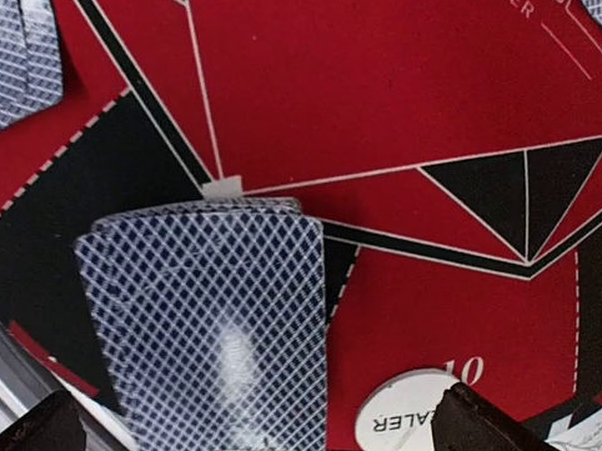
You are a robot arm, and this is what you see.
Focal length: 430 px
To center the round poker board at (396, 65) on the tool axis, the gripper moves 42 mm right and 73 mm up.
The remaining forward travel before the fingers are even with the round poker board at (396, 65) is 61 mm.
